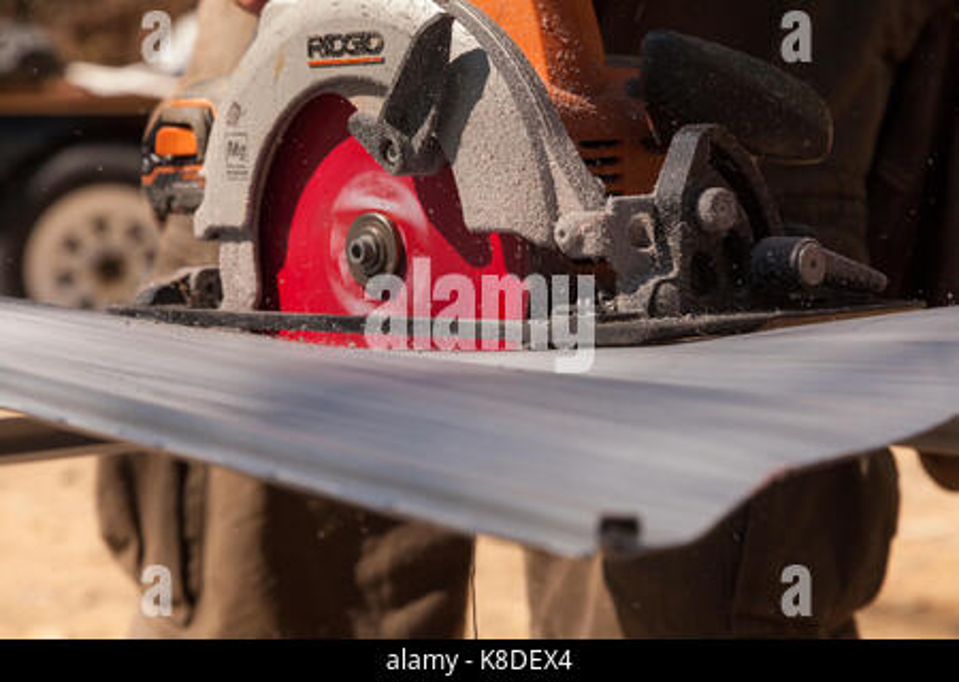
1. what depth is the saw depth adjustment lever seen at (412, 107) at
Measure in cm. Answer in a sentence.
Measured from the camera, the saw depth adjustment lever seen at (412, 107) is 101 cm away.
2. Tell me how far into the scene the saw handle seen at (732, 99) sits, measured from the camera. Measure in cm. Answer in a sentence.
The saw handle seen at (732, 99) appears at a camera distance of 104 cm.
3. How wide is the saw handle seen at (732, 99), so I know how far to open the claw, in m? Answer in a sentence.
To fit around the saw handle seen at (732, 99), the fingers should spread 0.04 m.
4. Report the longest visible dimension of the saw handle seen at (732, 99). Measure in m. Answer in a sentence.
Physically, the saw handle seen at (732, 99) is about 0.11 m in length.
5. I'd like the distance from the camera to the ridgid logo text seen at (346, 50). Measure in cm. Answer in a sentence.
The estimated depth of the ridgid logo text seen at (346, 50) from the camera is 105 cm.
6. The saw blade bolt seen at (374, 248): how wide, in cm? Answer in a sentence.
The saw blade bolt seen at (374, 248) has a width of 4 cm.
